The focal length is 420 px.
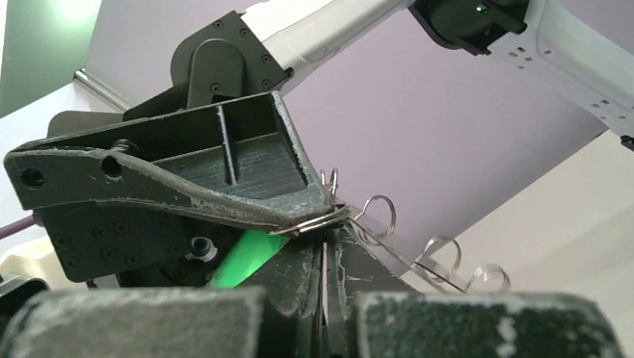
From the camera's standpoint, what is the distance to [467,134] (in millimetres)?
836

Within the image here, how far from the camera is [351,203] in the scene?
1030 millimetres

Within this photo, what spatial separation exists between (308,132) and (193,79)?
70.3cm

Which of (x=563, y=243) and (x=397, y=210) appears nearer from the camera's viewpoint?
(x=563, y=243)

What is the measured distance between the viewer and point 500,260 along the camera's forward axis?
2.404ft

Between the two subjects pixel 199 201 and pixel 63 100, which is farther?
pixel 63 100

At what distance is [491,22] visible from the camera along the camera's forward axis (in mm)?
350

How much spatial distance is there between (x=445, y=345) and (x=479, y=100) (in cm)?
83.4

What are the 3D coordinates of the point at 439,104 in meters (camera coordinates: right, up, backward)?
(0.246, 0.150, -0.818)

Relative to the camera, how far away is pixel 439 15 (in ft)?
1.217

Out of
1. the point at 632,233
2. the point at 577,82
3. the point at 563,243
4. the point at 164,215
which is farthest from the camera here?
the point at 563,243

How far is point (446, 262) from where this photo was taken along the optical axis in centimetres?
88.5

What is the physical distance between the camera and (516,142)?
816 millimetres

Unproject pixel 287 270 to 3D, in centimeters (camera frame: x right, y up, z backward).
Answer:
(-0.6, -1.9, -8.9)

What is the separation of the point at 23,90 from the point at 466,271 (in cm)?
291.4

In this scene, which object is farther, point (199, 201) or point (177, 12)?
point (177, 12)

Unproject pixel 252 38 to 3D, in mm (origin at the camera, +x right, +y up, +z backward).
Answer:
(-42, 92, -268)

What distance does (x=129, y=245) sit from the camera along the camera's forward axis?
0.172 metres

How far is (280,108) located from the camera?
15.6 cm

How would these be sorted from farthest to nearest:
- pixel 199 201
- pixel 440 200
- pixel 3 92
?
1. pixel 3 92
2. pixel 440 200
3. pixel 199 201

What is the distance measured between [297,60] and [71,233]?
0.180 meters

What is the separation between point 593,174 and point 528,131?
0.167 metres

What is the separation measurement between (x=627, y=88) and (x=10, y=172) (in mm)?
465
